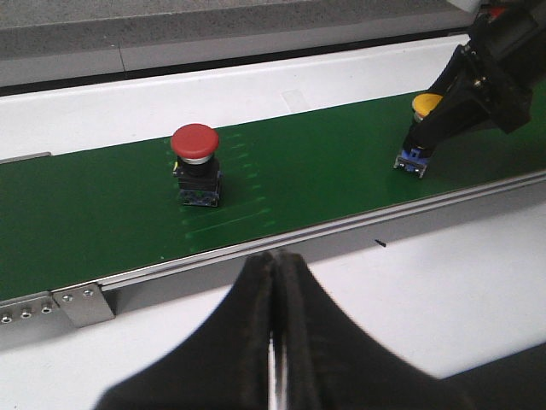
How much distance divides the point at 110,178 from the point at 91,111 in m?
0.198

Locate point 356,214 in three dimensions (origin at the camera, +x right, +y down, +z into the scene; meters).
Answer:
(0.076, 0.027, 0.387)

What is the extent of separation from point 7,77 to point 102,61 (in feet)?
0.403

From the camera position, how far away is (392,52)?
26.98 inches

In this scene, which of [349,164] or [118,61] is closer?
[349,164]

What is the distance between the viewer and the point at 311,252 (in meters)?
0.440

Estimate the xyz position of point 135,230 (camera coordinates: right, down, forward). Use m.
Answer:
(-0.120, 0.038, 0.365)

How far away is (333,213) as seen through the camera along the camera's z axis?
1.266 feet

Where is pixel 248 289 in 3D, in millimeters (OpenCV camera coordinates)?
(-6, 24, 96)

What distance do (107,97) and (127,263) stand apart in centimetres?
31.4

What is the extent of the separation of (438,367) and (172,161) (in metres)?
0.311

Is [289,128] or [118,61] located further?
[118,61]

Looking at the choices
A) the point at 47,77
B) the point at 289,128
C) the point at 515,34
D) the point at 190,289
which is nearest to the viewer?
the point at 515,34

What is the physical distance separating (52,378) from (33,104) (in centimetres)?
36.4

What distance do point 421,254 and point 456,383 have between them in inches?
4.94

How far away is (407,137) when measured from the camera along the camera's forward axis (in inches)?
15.63

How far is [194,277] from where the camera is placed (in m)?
0.416

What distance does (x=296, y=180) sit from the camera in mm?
410

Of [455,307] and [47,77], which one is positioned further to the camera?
[47,77]

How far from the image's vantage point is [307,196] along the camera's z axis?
39.7 cm

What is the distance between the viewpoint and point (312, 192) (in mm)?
401

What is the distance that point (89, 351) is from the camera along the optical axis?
0.365m

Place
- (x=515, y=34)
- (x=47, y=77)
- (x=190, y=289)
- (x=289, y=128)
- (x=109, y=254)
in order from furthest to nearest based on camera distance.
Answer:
(x=47, y=77), (x=289, y=128), (x=190, y=289), (x=109, y=254), (x=515, y=34)
